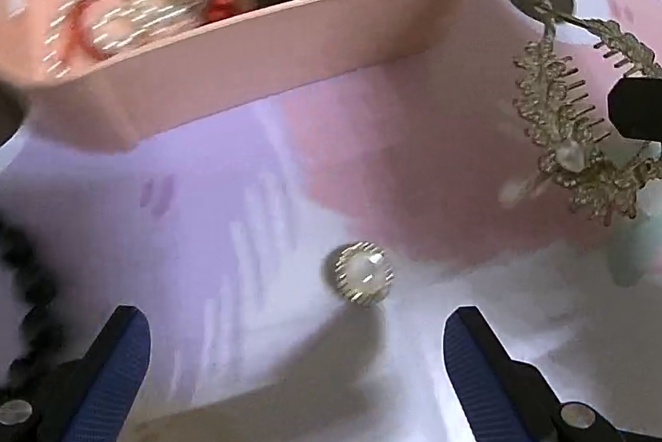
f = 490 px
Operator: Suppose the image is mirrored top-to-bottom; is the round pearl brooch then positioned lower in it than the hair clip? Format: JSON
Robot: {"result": "no"}
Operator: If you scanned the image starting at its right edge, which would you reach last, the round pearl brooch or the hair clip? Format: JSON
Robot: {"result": "the round pearl brooch"}
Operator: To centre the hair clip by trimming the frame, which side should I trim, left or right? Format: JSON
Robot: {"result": "left"}
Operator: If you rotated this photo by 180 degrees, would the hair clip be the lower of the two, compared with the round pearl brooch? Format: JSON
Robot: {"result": "yes"}
